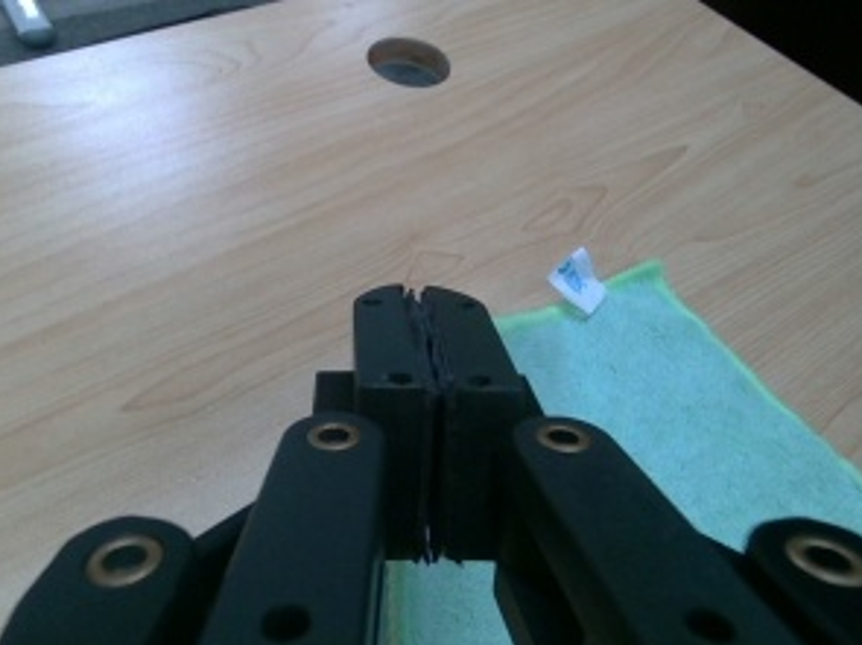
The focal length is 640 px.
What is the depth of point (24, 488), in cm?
20.4
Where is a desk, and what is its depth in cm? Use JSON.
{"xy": [42, 264], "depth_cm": 25.4}
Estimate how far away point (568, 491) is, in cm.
6.8
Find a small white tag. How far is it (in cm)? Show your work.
Position in the image: (577, 278)
Edges: (564, 263), (601, 300)
Span in pixels = √((601 − 564)² + (300 − 263)²) = 52 px
True span ≈ 2.4 cm
Distance = focal length × true span ÷ span in pixels = 640 × 2.4 ÷ 52 = 29.5 cm
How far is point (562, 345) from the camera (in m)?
0.27
